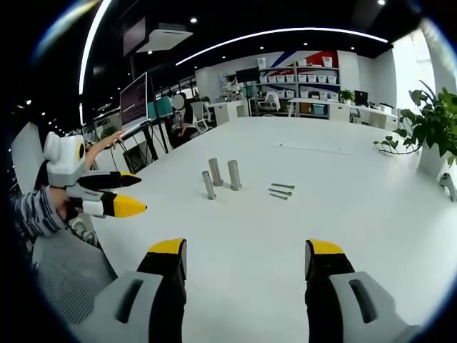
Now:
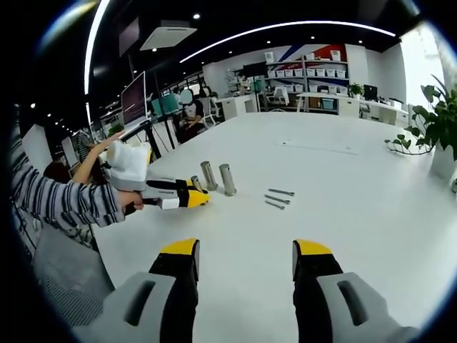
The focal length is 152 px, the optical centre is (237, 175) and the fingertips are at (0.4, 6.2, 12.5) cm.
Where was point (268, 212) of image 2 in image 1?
[273, 205]
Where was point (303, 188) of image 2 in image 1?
[302, 184]
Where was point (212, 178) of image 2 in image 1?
[218, 174]
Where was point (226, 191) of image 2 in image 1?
[232, 186]
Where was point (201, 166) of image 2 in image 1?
[209, 162]
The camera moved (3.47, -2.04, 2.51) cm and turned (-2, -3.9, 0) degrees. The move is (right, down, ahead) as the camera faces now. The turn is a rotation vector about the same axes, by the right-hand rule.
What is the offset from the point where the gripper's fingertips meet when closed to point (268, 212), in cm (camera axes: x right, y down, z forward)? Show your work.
In image 1: (273, 205)
Lens distortion: small
With the camera's turn undone = (273, 205) rotated by (2, 3.9, 0) degrees = (284, 200)
Disparity in x = 284 − 268 = 16 px
Pixels from centre = 284 − 237 = 47 px
Depth = (focal length × move right − pixels from centre × move ahead) ÷ disparity = (152 × 3.47 − 47 × 2.51) ÷ 16 = (527.44 − 117.97) ÷ 16 = 409.47 ÷ 16 = 25.6 cm
Right of the camera ≈ 5.5 cm
Down from the camera ≈ 6.6 cm
From the fingertips = (right, down, depth) − fingertips = (5.5, 6.6, 25.6) − (0.4, 6.2, 12.5) = (5.1, 0.4, 13.1) cm
Between the fingers? no
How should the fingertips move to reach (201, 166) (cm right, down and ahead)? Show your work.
In image 1: (209, 162)
Lens distortion: small
With the camera's turn undone = (209, 162) rotated by (2, 3.9, 0) degrees = (220, 157)
Disparity in x = 220 − 201 = 19 px
Pixels from centre = 220 − 237 = -17 px
Depth = (focal length × move right − pixels from centre × move ahead) ÷ disparity = (152 × 3.47 − (-17) × 2.51) ÷ 19 = (527.44 − (-42.67)) ÷ 19 = 570.11 ÷ 19 = 30.0 cm
Right of the camera = (x − centre x) × depth ÷ focal length = (201 − 237) × 30.0 ÷ 152 = -7.1 cm
Down from the camera = (y − centre y) × depth ÷ focal length = (166 − 175) × 30.0 ÷ 152 = -1.8 cm
From the fingertips = (right, down, depth) − fingertips = (-7.1, -1.8, 30.0) − (0.4, 6.2, 12.5) = (-7.5, -8.0, 17.5) cm
Between the fingers? no
